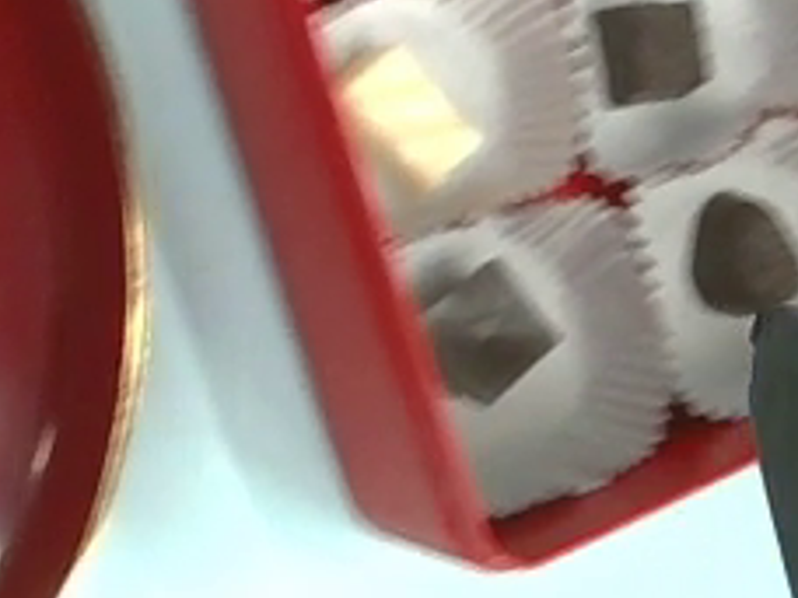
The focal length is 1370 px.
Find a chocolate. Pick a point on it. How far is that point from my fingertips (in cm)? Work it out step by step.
Where the fingertips would meet: pixel (344, 337), depth ≈ 14.9 cm
Chocolate: pixel (652, 50), depth ≈ 36.1 cm
Ahead = object depth - fingertip depth = 36.1 - 14.9 = 21.2 cm
Right of the fingertips ≈ 7.8 cm
Down from the fingertips ≈ -5.0 cm
Straight-line distance = sqrt(ahead^2 + right^2 + down^2) = sqrt(21.2^2 + 7.8^2 + (-5.0)^2) = 23.1 cm
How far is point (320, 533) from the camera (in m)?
0.327
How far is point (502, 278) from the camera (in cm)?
33.4
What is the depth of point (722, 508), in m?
0.370
